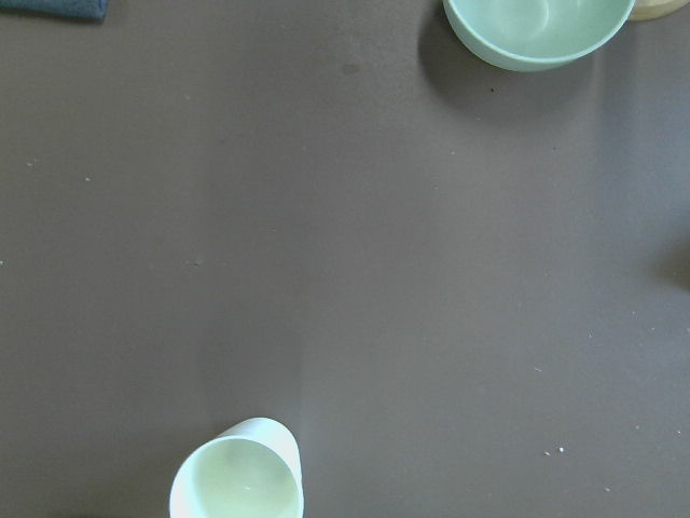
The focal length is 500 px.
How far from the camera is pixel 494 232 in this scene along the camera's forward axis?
377 mm

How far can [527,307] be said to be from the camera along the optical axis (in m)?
0.374

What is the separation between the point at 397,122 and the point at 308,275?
0.135 m

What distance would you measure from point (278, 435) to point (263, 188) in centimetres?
17.8

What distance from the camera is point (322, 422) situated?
368mm

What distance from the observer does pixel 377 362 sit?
14.59 inches

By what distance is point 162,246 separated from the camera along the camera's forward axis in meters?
0.374

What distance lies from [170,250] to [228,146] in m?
0.090

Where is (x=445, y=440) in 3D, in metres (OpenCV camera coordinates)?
(0.073, 0.135, 0.368)

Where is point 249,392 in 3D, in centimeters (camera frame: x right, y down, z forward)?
(-7.2, 10.0, 36.9)

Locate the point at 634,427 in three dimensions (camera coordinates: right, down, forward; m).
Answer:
(0.214, 0.127, 0.369)

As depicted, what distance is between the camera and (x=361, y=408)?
36.9 centimetres

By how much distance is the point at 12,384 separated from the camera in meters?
0.367

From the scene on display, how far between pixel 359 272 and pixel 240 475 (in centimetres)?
16.9

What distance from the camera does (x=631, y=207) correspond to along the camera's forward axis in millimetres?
379

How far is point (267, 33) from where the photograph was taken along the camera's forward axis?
38.5 cm

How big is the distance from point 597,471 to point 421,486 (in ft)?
0.431

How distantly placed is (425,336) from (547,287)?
9.9 centimetres
